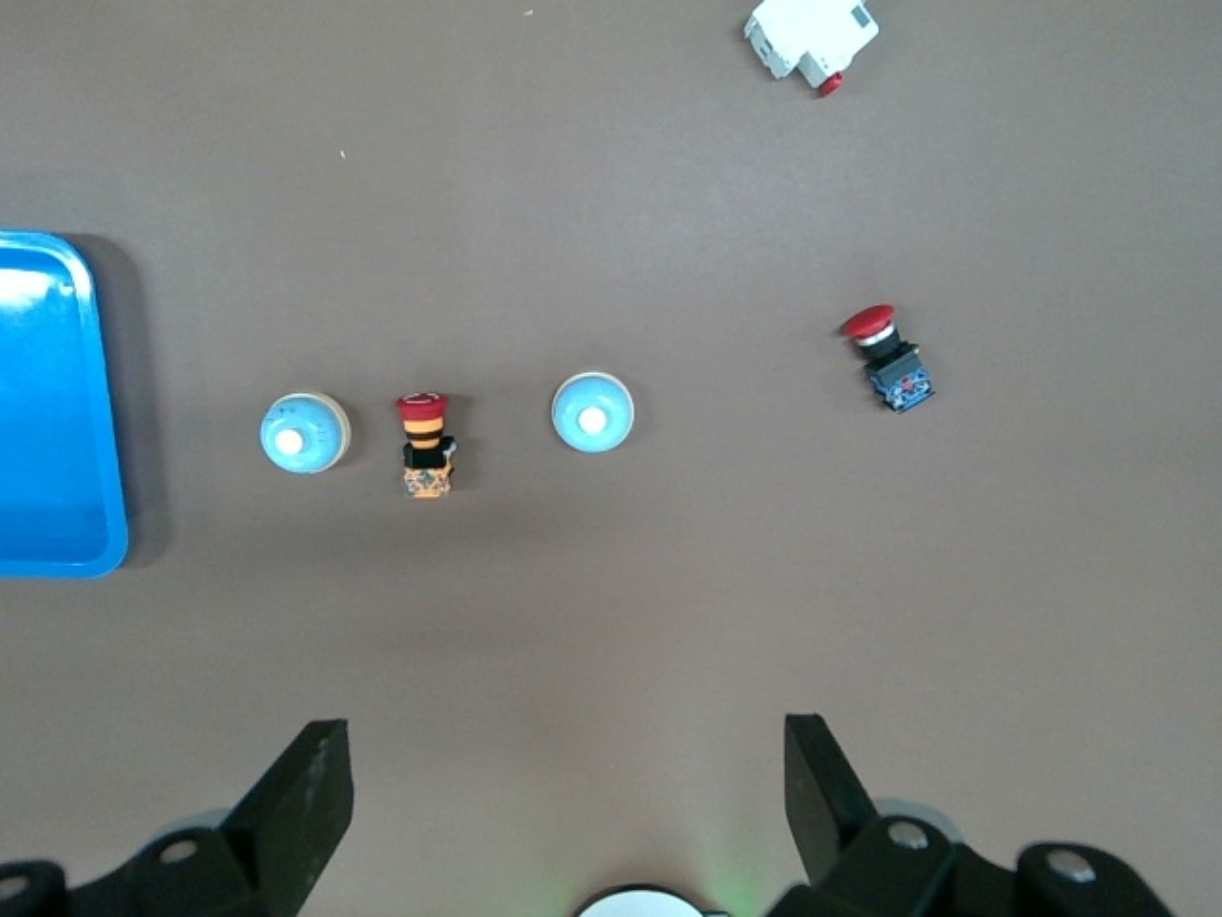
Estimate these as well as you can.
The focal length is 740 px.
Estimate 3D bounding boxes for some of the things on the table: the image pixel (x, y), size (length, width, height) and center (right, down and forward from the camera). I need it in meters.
light blue round object: [304, 432]; [0.059, 0.056, 0.043]; [-0.231, -0.021, 0.567] m
light blue round object: [590, 411]; [0.058, 0.057, 0.039]; [-0.013, -0.036, 0.567] m
blue black red figurine: [896, 371]; [0.082, 0.038, 0.030]; [0.212, -0.077, 0.564] m
red orange black figurine: [428, 451]; [0.077, 0.039, 0.033]; [-0.141, -0.012, 0.575] m

